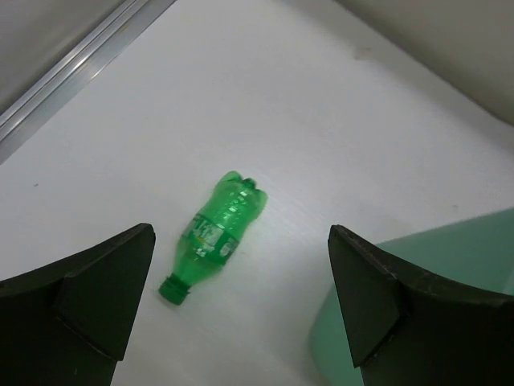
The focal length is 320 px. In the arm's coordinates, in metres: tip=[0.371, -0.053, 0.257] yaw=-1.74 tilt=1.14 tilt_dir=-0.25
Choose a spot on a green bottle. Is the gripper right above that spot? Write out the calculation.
Green bottle: at (211, 237)
Going straight down, the gripper lands at: (218, 256)
Offset right in the picture ≈ -0.007 m
Offset up in the picture ≈ 0.020 m
Picture right, in the arm's axes = (cos(yaw), sin(yaw)) = (cos(-1.74), sin(-1.74)) = (-0.168, -0.986)
Picture up, in the arm's axes = (-sin(yaw), cos(yaw)) = (0.986, -0.168)
Move = offset right × picture right + offset up × picture up = -0.007 × (-0.168, -0.986) + 0.020 × (0.986, -0.168) = (0.021, 0.004) m
Target = tip + move = (0.371, -0.053) + (0.021, 0.004) = (0.392, -0.049) m
Length of the move = √(0.021² + 0.004²) = 0.021 m
Lined up (within 0.02 m)? 0.021 ≥ 0.02, so no
